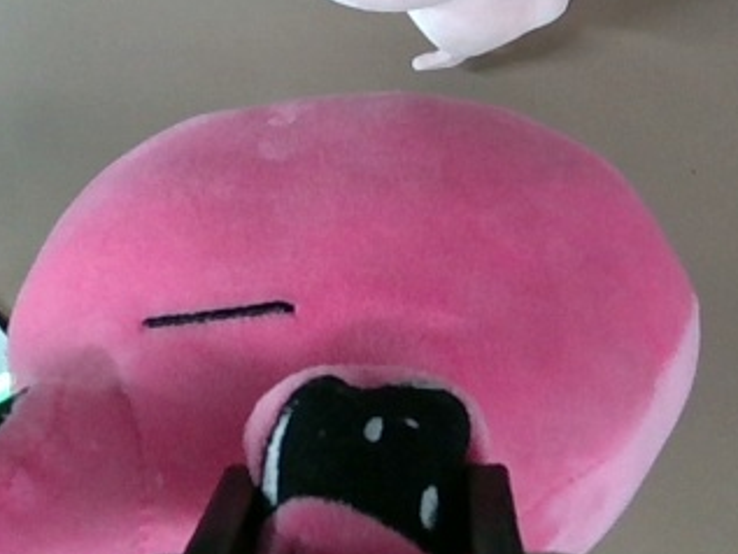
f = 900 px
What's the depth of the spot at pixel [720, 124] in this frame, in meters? 0.479
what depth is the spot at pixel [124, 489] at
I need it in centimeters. 17.0
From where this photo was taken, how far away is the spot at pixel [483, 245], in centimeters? 18.0
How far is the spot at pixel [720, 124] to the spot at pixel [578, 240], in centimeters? 33.7
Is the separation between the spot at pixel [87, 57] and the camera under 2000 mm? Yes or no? yes
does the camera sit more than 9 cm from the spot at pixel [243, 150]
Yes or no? yes
